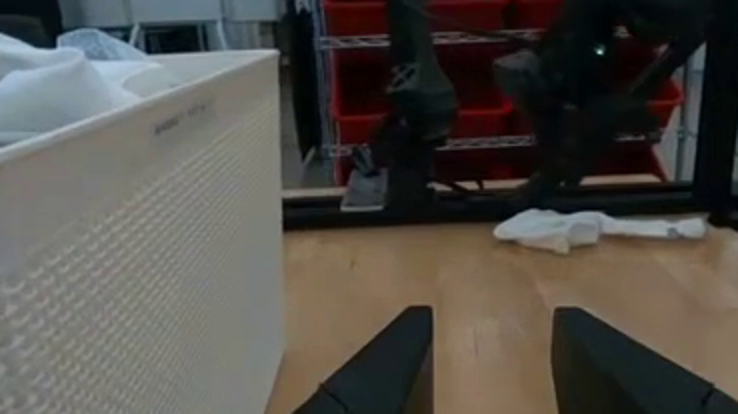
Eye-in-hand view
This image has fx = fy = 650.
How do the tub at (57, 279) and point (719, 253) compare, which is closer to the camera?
The closer one is the tub at (57, 279).
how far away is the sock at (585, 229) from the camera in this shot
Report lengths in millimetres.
The depth is 659 millimetres.
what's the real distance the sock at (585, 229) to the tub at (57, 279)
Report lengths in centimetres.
~58.3 centimetres
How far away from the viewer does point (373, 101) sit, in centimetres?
That's 208.6 centimetres.
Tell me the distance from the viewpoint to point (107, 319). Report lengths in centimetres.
Maybe 18.4 centimetres.
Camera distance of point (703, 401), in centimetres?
It's 6.8 centimetres away.
